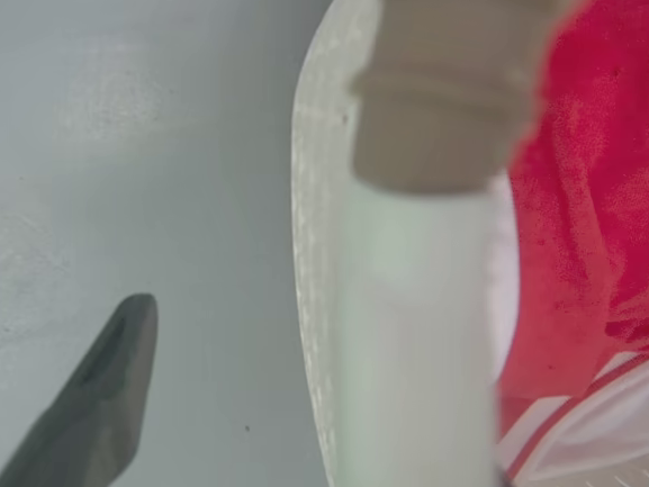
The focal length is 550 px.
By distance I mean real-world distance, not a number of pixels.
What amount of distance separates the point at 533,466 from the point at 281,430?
10.2 cm

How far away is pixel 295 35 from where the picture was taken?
6.31 inches

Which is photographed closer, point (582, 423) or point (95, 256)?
point (95, 256)

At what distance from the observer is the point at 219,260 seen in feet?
0.563

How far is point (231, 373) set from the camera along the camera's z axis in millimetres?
185

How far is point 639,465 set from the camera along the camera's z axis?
23.3cm

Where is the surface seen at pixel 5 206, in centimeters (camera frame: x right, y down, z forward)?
(-9.3, -1.1, 15.2)

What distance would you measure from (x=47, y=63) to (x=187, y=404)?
0.116 metres

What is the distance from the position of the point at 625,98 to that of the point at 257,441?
0.528 feet

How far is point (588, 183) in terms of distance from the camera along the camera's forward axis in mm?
173

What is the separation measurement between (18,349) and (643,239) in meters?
0.196

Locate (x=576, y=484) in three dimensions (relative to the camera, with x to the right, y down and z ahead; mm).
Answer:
(100, 96, 223)

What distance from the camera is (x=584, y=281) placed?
17.6cm

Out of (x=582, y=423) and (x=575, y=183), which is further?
(x=582, y=423)

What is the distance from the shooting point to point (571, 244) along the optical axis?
0.173m

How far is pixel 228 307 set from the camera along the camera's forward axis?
6.98 inches

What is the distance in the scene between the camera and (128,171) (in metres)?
0.158

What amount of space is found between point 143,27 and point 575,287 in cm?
15.0

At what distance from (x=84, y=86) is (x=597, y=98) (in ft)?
0.483

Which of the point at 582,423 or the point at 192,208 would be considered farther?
the point at 582,423

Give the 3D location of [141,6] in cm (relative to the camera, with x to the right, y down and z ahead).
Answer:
(-5.0, -6.5, 14.8)
